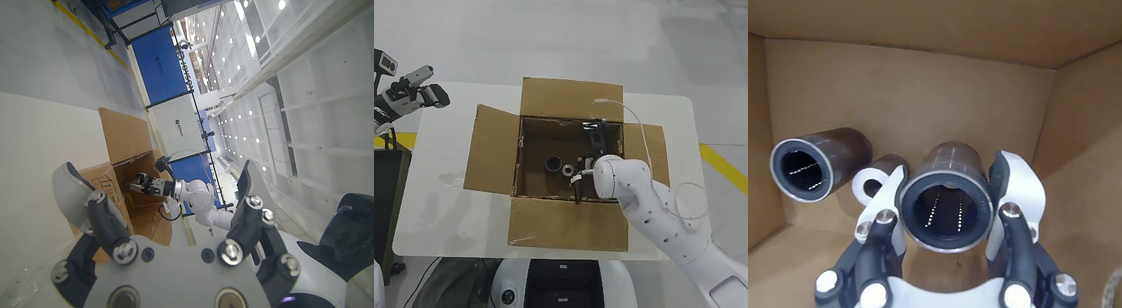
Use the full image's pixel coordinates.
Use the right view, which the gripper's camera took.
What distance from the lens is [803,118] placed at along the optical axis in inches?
8.34

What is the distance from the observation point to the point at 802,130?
215 mm

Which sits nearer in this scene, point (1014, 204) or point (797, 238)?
point (1014, 204)

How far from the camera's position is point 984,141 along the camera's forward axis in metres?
0.188

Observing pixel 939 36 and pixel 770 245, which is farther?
pixel 770 245

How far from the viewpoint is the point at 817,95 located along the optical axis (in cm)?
20.3

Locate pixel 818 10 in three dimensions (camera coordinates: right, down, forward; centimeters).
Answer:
(-6.9, -8.5, 11.7)

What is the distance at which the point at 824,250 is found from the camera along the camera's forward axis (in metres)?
0.214

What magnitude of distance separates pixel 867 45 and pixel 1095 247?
230 millimetres

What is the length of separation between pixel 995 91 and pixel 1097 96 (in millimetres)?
88

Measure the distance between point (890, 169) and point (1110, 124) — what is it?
0.513 feet

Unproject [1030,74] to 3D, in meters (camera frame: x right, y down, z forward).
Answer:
(0.086, -0.073, 0.168)

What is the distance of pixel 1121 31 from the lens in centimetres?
7.5

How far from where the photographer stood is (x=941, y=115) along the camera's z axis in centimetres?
18.9

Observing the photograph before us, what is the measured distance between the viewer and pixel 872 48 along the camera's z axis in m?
0.185

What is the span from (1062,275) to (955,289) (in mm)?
154
